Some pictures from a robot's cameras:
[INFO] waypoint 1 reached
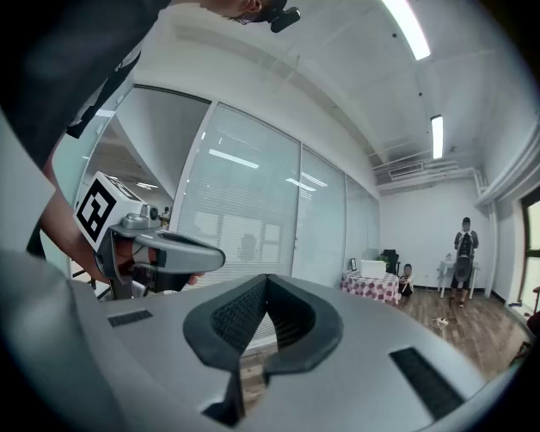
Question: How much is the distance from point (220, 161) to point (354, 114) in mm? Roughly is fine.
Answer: 2580 millimetres

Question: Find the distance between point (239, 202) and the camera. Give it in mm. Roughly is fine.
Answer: 1109 millimetres

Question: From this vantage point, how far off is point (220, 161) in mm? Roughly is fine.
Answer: 1032 millimetres

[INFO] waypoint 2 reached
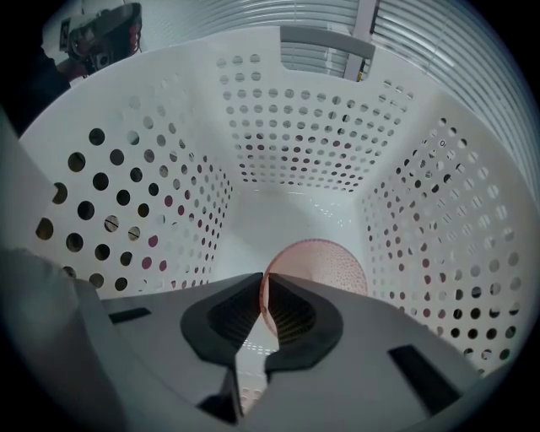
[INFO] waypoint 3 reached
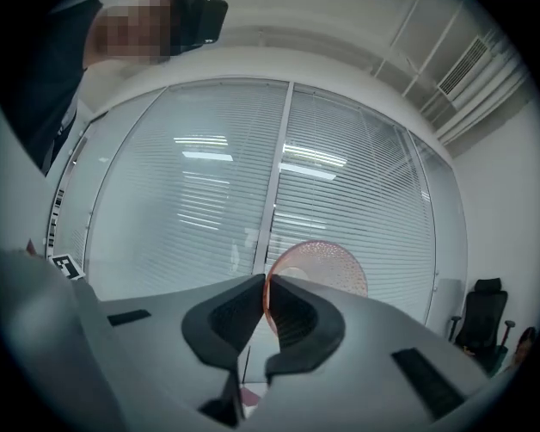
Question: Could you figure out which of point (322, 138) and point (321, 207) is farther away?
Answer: Point (322, 138)

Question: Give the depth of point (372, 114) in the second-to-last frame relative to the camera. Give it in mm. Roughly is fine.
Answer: 210 millimetres

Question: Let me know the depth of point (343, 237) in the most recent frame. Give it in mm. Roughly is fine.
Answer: 486 millimetres

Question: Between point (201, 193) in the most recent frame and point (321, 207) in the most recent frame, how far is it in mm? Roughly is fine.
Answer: 499 millimetres

